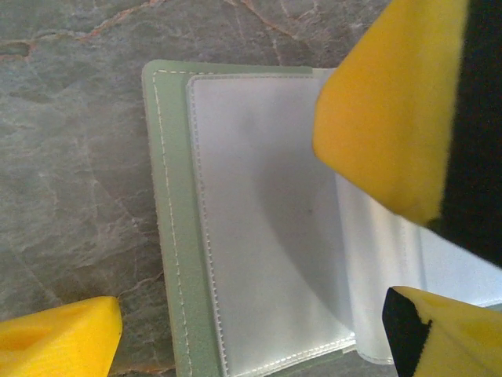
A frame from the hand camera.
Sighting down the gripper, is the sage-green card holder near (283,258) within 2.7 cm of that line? yes
